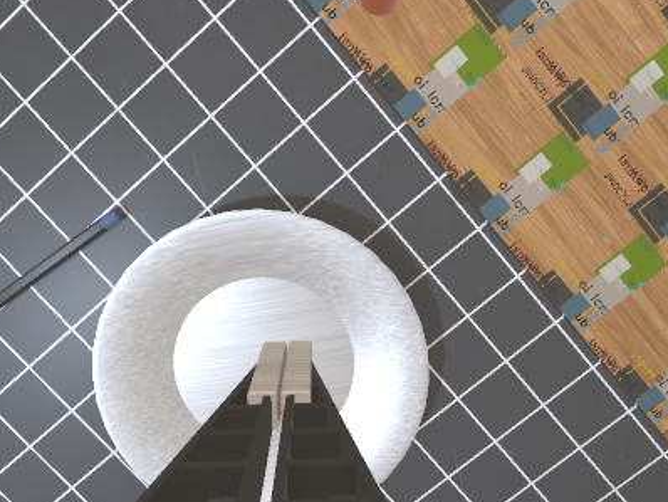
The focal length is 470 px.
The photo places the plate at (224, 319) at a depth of 27.6 cm.
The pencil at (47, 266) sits 26.5 cm from the camera.
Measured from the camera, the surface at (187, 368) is 28.1 cm away.
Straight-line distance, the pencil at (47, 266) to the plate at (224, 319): 10.4 cm.
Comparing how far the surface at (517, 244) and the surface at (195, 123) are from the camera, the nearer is the surface at (195, 123).
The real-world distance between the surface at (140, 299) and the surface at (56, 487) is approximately 14.2 cm.
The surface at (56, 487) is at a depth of 29.8 cm.
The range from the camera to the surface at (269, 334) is 27.8 cm.
